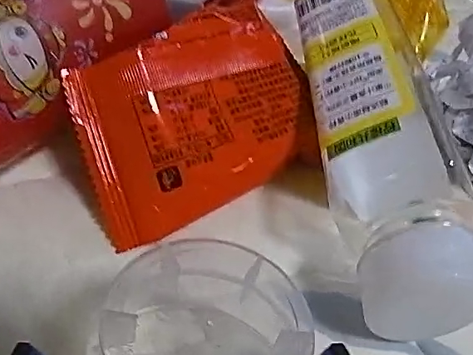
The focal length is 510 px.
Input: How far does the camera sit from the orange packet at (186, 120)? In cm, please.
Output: 16.6 cm.
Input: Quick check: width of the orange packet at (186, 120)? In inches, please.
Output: 2.4 in.
